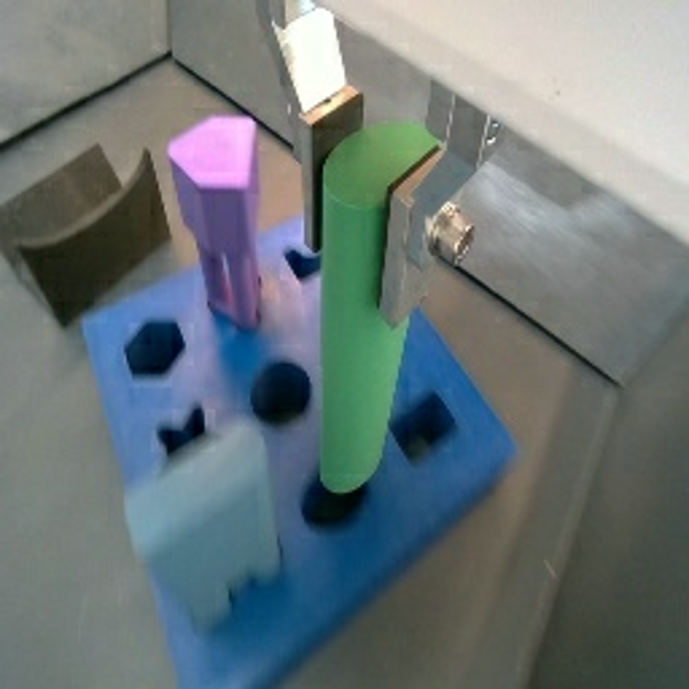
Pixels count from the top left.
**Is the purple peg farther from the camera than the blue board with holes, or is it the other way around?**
the blue board with holes

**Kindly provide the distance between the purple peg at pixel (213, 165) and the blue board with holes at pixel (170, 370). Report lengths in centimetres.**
16cm

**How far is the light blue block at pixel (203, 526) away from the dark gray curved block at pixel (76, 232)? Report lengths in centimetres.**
28cm

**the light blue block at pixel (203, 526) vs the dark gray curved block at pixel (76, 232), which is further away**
the dark gray curved block

